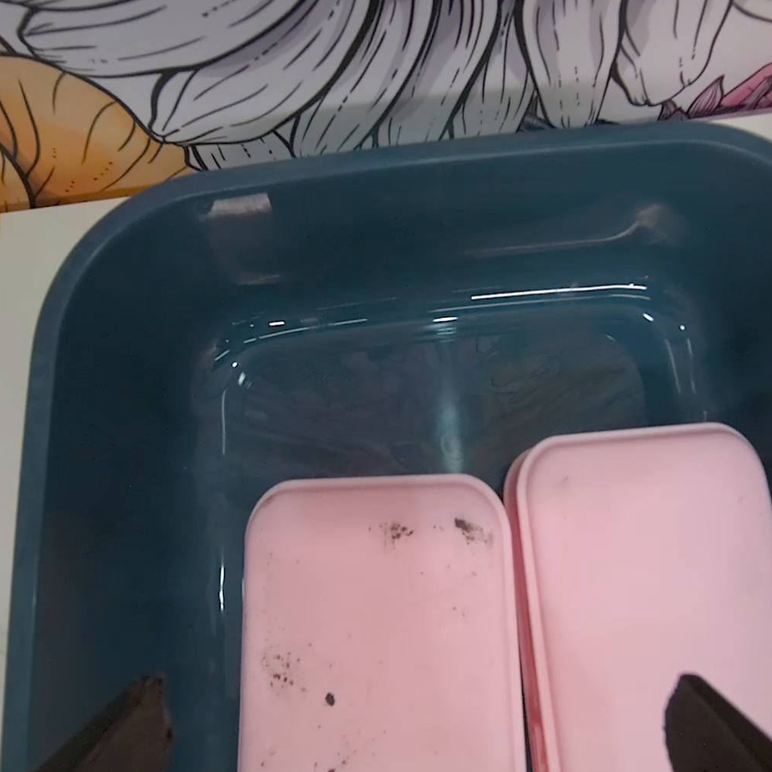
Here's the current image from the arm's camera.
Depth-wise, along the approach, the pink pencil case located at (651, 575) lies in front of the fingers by 72 millimetres.
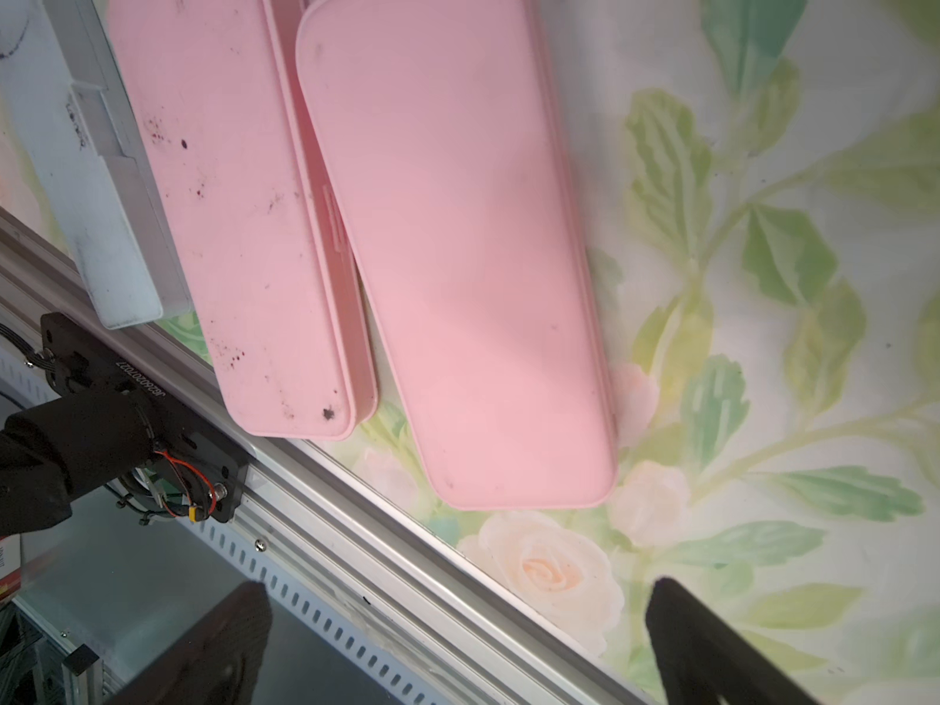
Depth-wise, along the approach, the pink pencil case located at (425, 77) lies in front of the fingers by 98 millimetres.
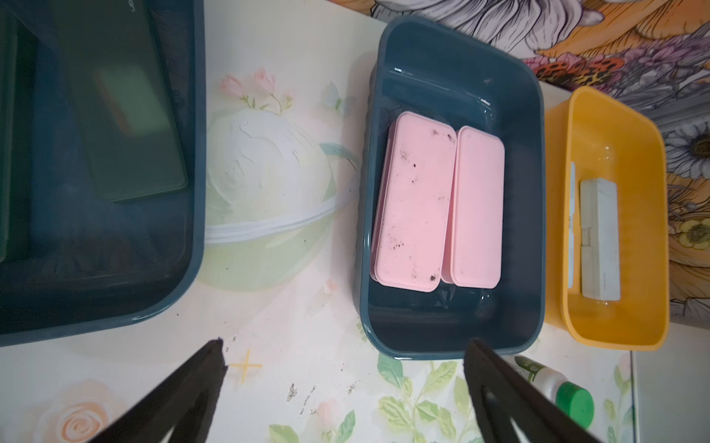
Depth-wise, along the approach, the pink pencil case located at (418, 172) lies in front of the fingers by 236 millimetres.
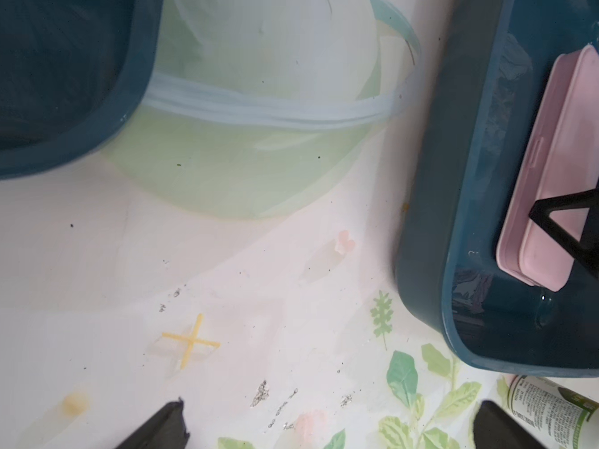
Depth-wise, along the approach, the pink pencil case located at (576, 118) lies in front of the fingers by 224 millimetres.
